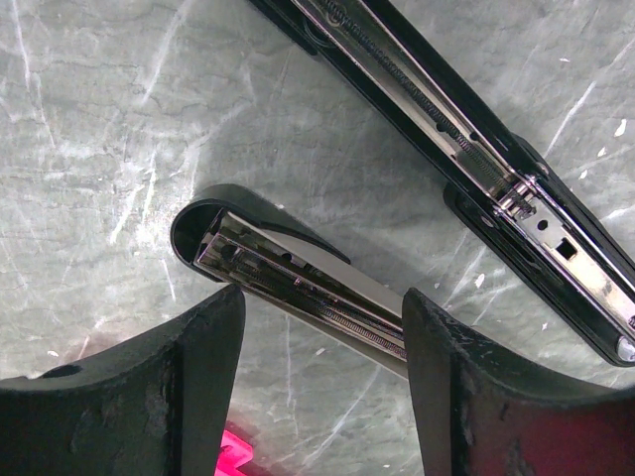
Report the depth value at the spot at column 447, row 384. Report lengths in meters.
0.085 meters.
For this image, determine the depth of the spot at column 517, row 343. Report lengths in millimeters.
209 millimeters.
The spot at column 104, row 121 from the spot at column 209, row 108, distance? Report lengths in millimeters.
35 millimeters.
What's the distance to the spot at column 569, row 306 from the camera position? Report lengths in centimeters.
18.7 centimeters.
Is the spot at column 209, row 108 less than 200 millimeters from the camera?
Yes.
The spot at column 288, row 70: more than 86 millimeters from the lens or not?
Yes.
